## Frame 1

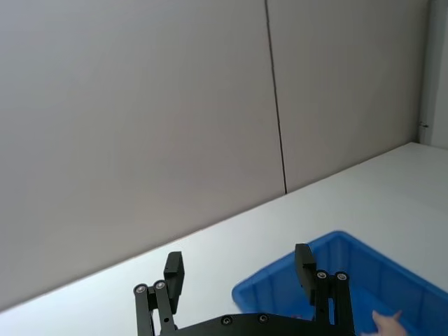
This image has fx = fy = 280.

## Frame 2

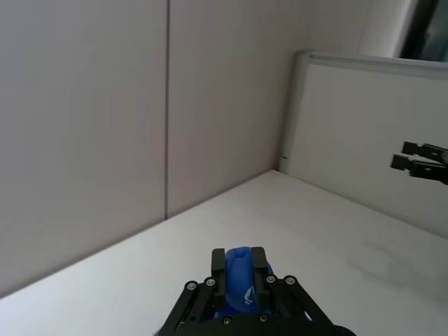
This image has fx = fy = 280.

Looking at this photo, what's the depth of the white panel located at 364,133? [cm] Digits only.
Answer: 69.9
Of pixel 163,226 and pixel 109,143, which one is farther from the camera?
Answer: pixel 163,226
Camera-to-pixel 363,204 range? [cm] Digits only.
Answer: 74.3
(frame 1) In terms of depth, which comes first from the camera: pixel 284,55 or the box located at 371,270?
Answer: box located at 371,270
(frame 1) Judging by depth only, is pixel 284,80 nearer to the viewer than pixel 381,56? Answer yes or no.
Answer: yes
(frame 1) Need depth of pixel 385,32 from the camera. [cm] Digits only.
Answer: 62.2
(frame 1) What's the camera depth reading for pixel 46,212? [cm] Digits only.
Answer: 44.0
